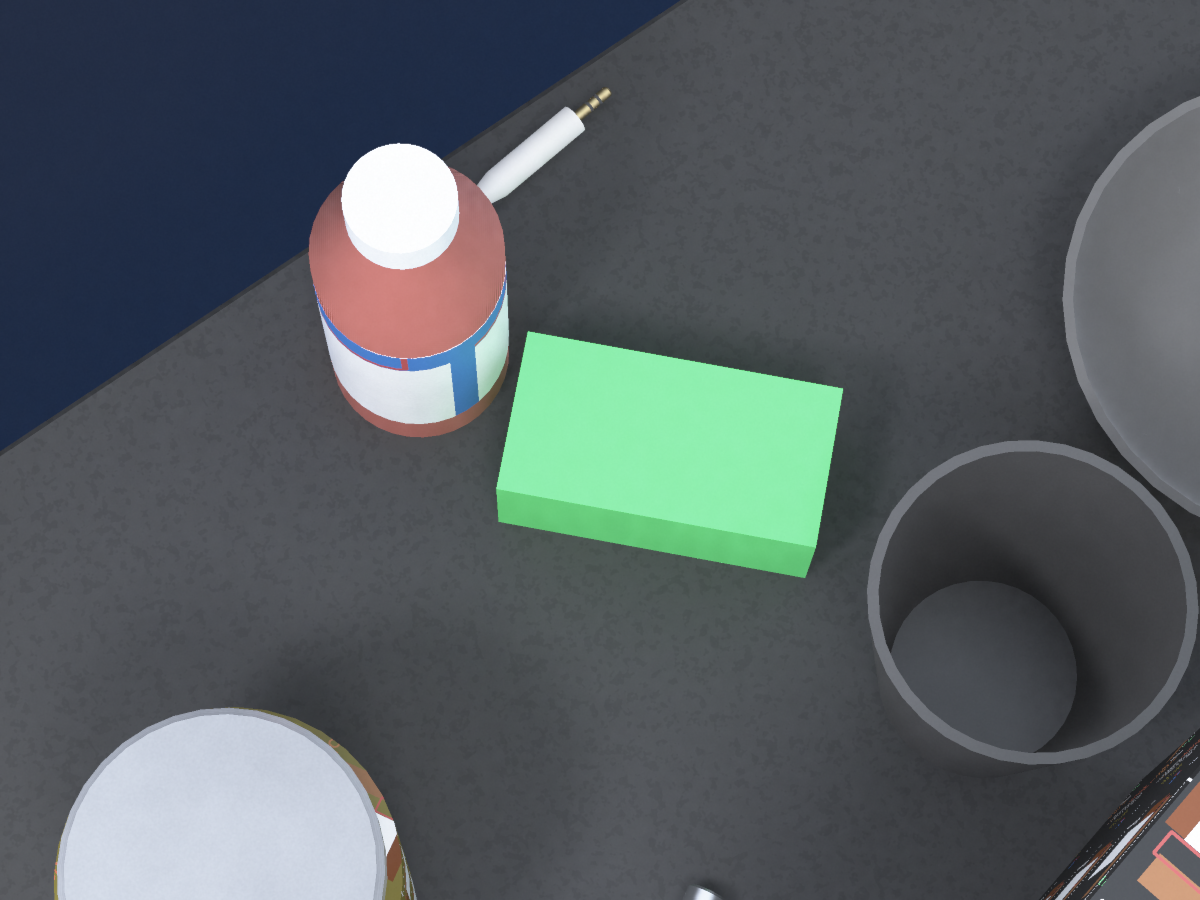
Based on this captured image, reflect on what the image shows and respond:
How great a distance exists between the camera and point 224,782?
782mm

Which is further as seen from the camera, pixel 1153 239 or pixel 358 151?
pixel 358 151

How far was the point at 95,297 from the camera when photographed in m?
1.347

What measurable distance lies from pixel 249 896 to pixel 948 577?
0.803 ft

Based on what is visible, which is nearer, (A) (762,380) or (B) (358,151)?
(A) (762,380)

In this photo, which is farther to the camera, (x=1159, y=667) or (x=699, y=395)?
(x=699, y=395)

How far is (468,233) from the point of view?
83.3 cm

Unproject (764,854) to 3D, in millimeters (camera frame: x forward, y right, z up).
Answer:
(904, 47, -116)

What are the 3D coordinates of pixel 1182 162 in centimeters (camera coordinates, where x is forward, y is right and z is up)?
(93.5, 17.3, 8.6)

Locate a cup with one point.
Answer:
[1027, 609]

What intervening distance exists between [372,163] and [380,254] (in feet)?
0.079

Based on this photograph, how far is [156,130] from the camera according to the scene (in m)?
1.235

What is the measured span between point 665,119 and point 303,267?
0.120 metres

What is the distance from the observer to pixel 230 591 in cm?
92.2

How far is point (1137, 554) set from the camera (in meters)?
0.849

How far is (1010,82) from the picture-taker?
968mm

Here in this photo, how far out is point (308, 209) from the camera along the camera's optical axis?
1.421m

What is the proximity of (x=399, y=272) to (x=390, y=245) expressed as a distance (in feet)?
0.057

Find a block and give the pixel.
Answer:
(668, 454)
